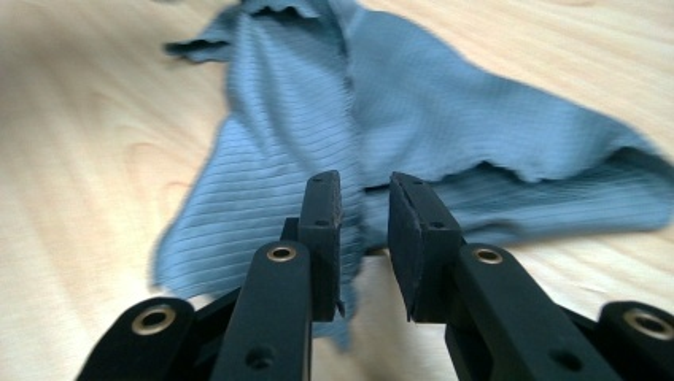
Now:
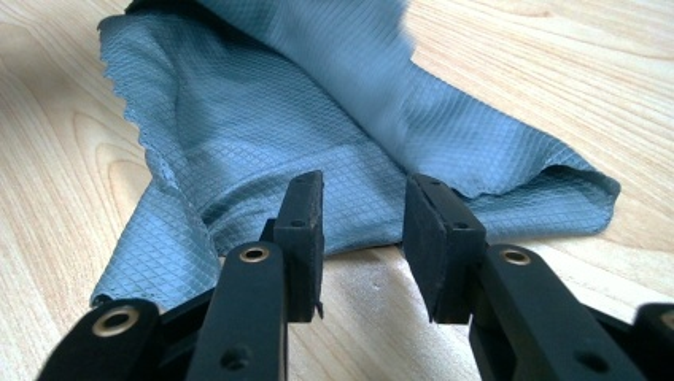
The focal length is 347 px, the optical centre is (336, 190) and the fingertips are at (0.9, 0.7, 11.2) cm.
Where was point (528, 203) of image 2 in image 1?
[583, 197]
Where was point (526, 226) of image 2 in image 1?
[582, 221]
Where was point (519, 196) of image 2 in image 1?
[573, 189]
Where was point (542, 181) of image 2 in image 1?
[600, 172]
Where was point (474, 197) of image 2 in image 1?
[534, 183]
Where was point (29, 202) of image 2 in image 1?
[47, 184]
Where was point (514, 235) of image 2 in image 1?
[567, 232]
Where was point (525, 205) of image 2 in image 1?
[580, 198]
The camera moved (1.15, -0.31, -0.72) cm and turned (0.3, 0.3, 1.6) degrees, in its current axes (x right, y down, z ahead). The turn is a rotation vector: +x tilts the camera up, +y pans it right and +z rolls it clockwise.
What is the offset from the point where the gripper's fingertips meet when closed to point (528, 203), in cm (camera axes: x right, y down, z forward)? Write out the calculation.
In image 1: (583, 197)
Lens distortion: small
Without the rotation = (583, 197) rotated by (-0.3, -0.3, -1.6) degrees = (580, 192)
Parallax in x = 580 - 528 = 52 px
Pixels from centre = 580 - 336 = 244 px
Depth = (focal length · move right - pixels from centre · move ahead) / parallax = (347 · 1.15 - 244 · (-0.72)) / 52 = (399.05 - (-175.68)) / 52 = 574.73 / 52 = 11.1 cm
Right of the camera = (x - centre x) · depth / focal length = (528 - 336) · 11.1 / 347 = 6.1 cm
Down from the camera = (y - centre y) · depth / focal length = (203 - 190) · 11.1 / 347 = 0.4 cm
Offset = (right, down, depth) - fingertips = (6.1, 0.4, 11.1) - (0.9, 0.7, 11.2) = (5.2, -0.3, -0.1) cm
Would closing now pinch that exact spot? no
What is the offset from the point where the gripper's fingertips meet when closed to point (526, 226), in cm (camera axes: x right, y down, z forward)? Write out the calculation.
In image 1: (582, 221)
Lens distortion: small
Without the rotation = (582, 221) rotated by (-0.3, -0.3, -1.6) degrees = (580, 216)
Parallax in x = 580 - 526 = 54 px
Pixels from centre = 580 - 336 = 244 px
Depth = (focal length · move right - pixels from centre · move ahead) / parallax = (347 · 1.15 - 244 · (-0.72)) / 54 = (399.05 - (-175.68)) / 54 = 574.73 / 54 = 10.6 cm
Right of the camera = (x - centre x) · depth / focal length = (526 - 336) · 10.6 / 347 = 5.8 cm
Down from the camera = (y - centre y) · depth / focal length = (226 - 190) · 10.6 / 347 = 1.1 cm
Offset = (right, down, depth) - fingertips = (5.8, 1.1, 10.6) - (0.9, 0.7, 11.2) = (4.9, 0.4, -0.6) cm
Would closing now pinch that exact spot? maybe
